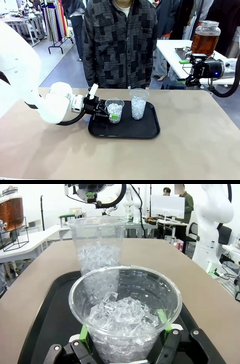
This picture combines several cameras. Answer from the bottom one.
Seen from the camera, the tall iced cup seen at (98, 240) lies at a depth of 0.165 meters.
For the point at (221, 235) versus the point at (157, 240), the deeper object is the point at (221, 235).
Of the point at (148, 219) and the point at (95, 258), the lower depth value goes to the point at (95, 258).
Compared with the point at (43, 345), the point at (61, 213) is farther from the lens by 2.674 meters.
The distance between the camera and the point at (118, 349) comes out to 0.101 meters.
The distance of the point at (118, 349) from the tall iced cup seen at (98, 240) is about 0.126 meters.
From the point at (221, 235) to the point at (95, 258) it is 2.796 meters.
